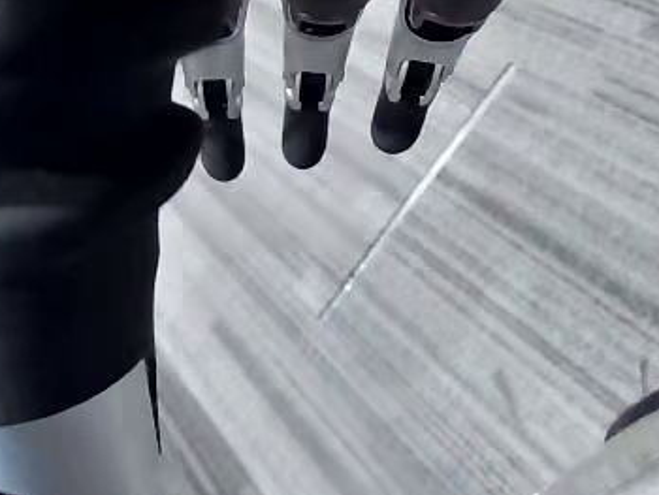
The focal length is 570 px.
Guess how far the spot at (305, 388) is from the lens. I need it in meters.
Approx. 0.621 m.
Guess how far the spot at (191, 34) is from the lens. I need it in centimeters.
Approx. 5.2 cm.
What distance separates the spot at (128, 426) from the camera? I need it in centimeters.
Approx. 6.3 cm.
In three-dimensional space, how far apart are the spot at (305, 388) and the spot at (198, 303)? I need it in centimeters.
Approx. 20.2 cm.
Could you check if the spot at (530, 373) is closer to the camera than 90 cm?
Yes.
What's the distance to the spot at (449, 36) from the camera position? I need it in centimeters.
Approx. 13.1 cm.
